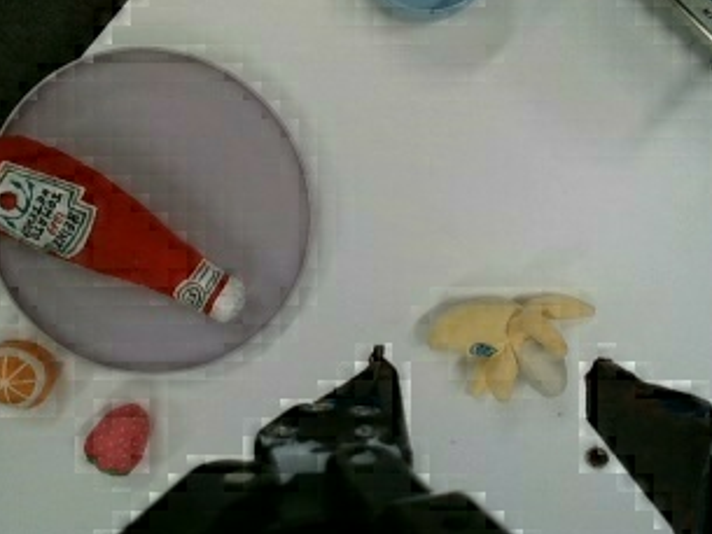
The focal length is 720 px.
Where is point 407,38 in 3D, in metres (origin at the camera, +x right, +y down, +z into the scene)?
(0.042, -0.189, 0.591)

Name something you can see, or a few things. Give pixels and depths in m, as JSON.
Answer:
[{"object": "banana", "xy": [498, 341], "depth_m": 0.580}]

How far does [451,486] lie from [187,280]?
0.886 ft

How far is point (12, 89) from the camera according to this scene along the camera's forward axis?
133.7 cm

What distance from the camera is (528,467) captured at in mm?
588

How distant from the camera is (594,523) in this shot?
588 mm

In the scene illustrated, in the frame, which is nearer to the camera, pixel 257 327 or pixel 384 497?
pixel 384 497

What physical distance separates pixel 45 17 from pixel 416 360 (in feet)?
3.640

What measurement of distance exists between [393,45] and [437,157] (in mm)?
100

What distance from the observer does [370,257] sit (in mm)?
589

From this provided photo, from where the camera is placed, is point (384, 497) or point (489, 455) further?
point (489, 455)

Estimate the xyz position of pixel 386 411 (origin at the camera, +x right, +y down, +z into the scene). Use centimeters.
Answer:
(0.6, 2.7, 13.2)

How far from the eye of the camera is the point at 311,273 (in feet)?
1.929

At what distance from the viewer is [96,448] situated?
543 mm

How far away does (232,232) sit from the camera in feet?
1.883

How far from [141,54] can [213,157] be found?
0.101m

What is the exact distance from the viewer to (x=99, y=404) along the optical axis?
58.7cm
